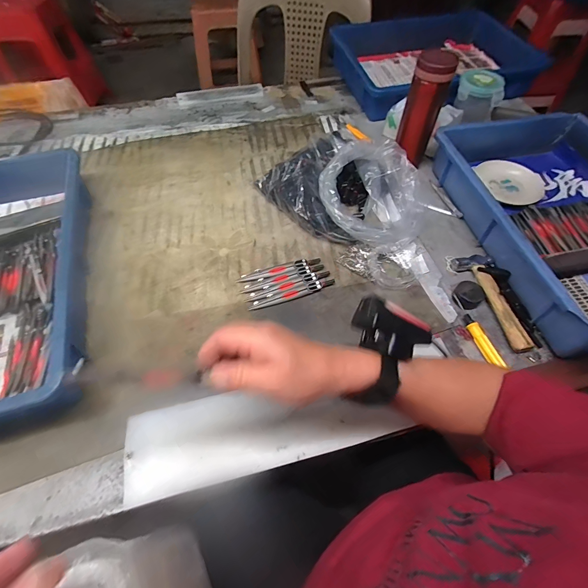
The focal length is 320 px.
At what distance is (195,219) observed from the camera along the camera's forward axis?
1.851 ft

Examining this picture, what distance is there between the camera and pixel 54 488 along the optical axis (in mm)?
347

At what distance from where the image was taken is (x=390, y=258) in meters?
0.511

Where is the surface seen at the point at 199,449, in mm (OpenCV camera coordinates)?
(-106, 173, 361)

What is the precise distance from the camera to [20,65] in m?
1.528

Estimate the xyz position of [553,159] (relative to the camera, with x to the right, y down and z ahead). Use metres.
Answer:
(0.516, -0.268, 0.645)

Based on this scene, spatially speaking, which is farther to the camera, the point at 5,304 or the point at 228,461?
the point at 5,304

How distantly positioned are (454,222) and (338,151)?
237 mm

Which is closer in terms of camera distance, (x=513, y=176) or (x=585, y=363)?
(x=585, y=363)

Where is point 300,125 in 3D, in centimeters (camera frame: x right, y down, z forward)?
(1.5, -37.2, 71.6)

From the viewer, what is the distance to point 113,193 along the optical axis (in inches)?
22.30

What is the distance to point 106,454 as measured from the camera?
1.197 feet

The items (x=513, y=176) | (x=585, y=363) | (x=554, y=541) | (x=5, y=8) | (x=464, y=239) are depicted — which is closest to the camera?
(x=554, y=541)

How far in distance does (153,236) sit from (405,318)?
42.6cm

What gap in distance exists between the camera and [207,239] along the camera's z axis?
54.1 centimetres

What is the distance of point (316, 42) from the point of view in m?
1.004

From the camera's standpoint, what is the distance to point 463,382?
29.9cm

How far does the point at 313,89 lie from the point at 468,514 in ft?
2.888

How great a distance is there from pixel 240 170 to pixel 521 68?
0.771 m

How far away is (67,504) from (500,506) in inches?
16.05

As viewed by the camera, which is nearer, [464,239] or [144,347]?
[144,347]

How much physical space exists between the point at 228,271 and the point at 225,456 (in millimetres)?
262

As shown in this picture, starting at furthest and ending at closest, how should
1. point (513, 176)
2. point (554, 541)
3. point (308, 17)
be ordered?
point (308, 17), point (513, 176), point (554, 541)
